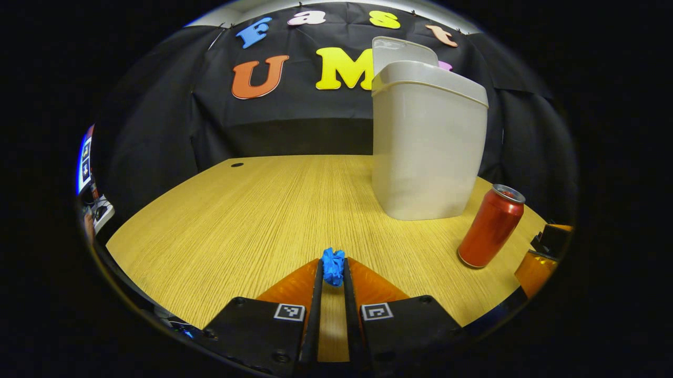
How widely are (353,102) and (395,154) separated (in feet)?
1.710

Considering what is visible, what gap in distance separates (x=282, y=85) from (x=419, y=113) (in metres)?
0.647

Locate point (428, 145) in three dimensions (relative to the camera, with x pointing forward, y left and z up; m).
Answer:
(0.202, -0.133, 0.080)

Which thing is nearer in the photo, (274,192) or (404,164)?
(404,164)

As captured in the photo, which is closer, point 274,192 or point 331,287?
point 331,287

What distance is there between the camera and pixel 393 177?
0.801ft

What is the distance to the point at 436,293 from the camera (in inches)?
5.09

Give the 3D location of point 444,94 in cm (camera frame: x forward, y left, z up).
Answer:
(15.5, -15.3, 16.0)

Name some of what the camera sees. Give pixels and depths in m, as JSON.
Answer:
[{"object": "crumpled paper", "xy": [333, 266], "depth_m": 0.135}, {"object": "open-lidded bin", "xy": [427, 142], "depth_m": 0.200}]

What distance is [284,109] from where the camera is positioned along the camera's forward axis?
593 millimetres

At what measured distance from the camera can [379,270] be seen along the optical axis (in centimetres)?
17.1

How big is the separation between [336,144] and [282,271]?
1.971 ft

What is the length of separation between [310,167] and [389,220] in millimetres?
333

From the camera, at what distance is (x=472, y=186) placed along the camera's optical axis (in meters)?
0.233

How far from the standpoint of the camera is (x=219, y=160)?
2.211 feet

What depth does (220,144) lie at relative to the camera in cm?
63.7

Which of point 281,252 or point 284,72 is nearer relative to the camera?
point 281,252

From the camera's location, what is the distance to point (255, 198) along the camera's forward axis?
31.9 centimetres
